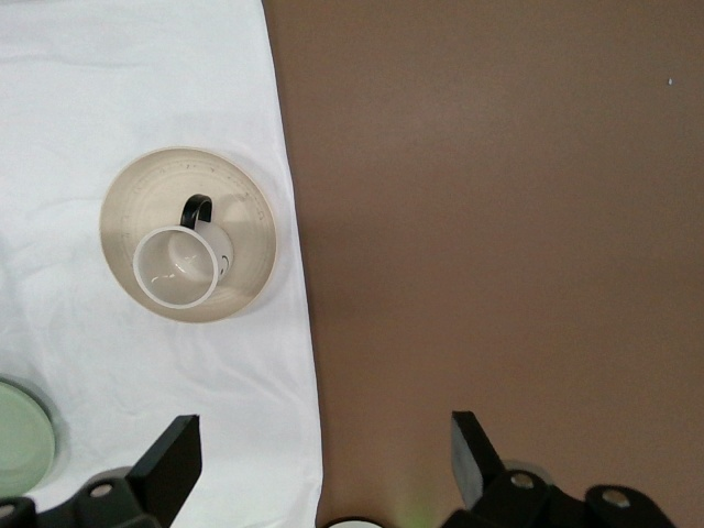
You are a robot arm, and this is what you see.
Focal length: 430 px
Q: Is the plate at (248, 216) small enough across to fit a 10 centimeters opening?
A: No
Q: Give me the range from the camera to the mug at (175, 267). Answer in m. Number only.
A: 0.563
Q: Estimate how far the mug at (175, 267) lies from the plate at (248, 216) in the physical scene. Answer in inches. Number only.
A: 4.8
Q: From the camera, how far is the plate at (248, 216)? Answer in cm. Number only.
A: 54.7
